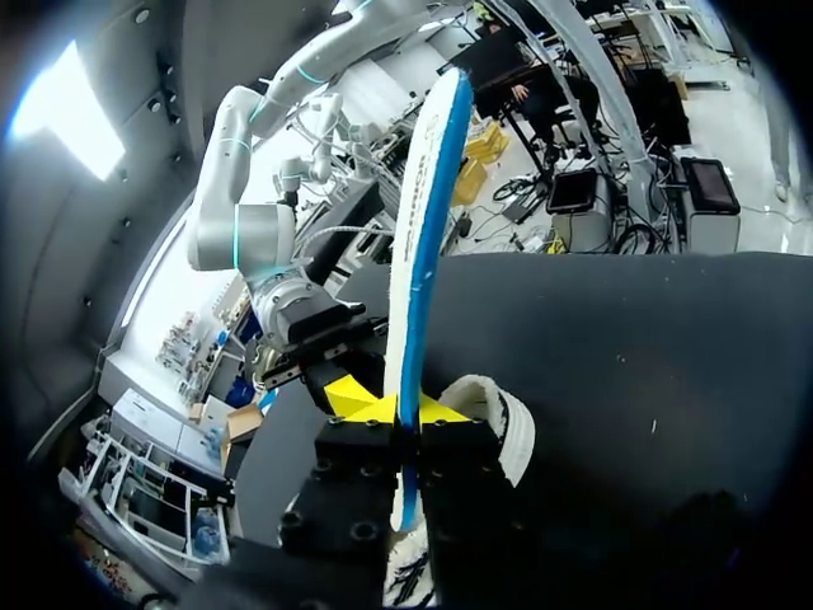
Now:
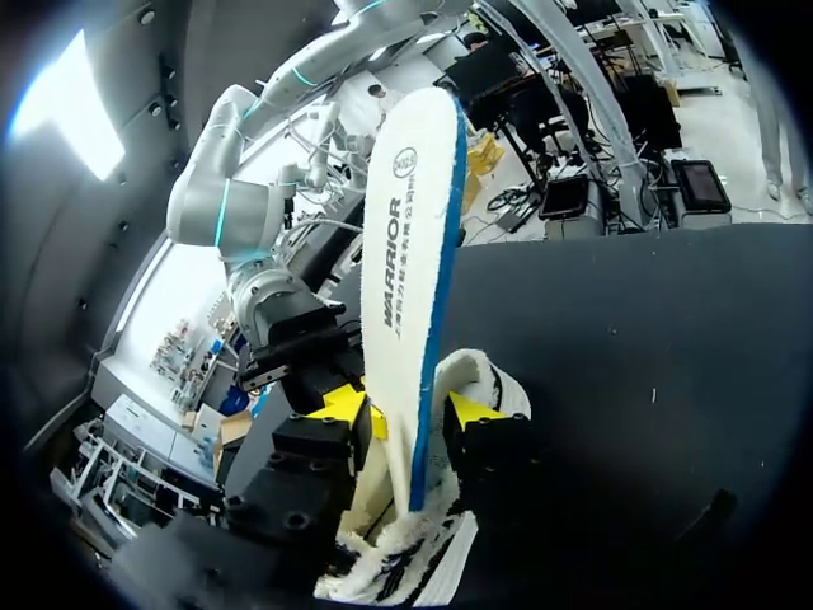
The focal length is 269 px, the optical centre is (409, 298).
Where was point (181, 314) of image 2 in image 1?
[186, 307]
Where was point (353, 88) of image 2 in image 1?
[355, 75]
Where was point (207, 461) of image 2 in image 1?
[214, 452]
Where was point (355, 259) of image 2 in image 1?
[361, 249]
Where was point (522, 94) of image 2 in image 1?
[529, 84]
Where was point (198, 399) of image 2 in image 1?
[205, 391]
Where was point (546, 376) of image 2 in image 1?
[553, 400]
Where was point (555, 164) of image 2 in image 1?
[563, 156]
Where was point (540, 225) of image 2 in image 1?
[547, 218]
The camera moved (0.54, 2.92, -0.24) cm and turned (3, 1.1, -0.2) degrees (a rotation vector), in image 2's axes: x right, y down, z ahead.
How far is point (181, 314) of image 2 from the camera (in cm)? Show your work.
Same point in image 1: (186, 307)
Lens distortion: too large to triangulate
Depth by eye ≈ 331.4 cm
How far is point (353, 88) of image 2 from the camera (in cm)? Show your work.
Same point in image 1: (355, 75)
Lens distortion: too large to triangulate
Depth by eye ≈ 468.1 cm
